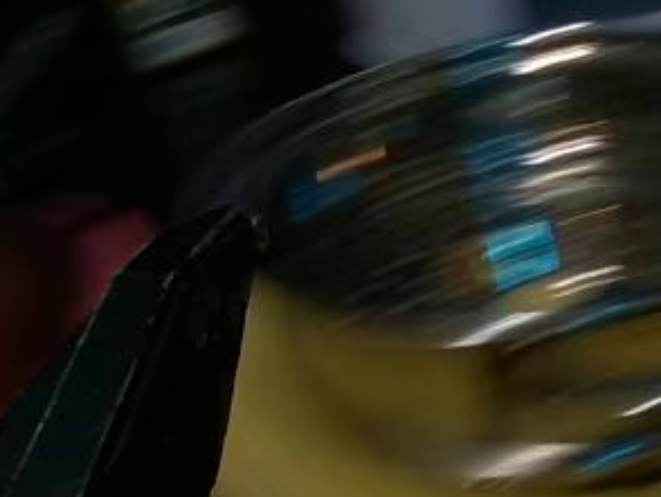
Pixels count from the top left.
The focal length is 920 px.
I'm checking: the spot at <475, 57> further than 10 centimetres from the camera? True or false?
true
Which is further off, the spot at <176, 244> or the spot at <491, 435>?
the spot at <491, 435>
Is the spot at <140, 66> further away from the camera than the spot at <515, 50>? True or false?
true
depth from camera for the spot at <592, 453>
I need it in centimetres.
about 19 centimetres
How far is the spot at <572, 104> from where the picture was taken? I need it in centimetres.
about 26 centimetres
